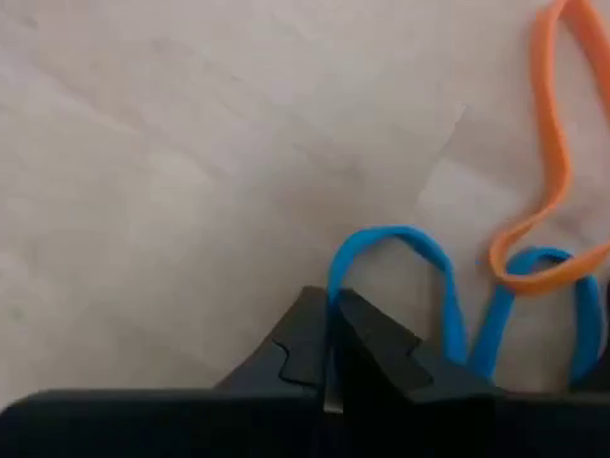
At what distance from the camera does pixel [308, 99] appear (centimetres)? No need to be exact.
roughly 10 centimetres

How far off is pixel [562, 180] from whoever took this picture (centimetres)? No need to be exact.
roughly 10 centimetres

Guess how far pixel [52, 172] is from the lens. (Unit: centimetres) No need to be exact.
roughly 10 centimetres

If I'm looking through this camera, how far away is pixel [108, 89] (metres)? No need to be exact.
roughly 0.10 metres

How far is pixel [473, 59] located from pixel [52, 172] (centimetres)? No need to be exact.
roughly 11 centimetres

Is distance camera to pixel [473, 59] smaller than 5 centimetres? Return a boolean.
false

